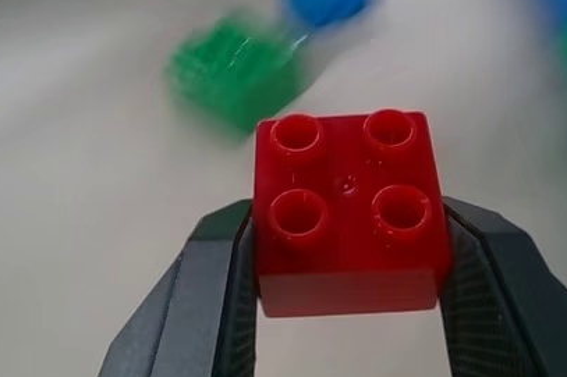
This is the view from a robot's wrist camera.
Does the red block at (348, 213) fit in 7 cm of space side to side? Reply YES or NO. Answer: YES.
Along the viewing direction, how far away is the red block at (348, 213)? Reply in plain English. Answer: Relative to the camera, the red block at (348, 213) sits at a depth of 0.088 m.
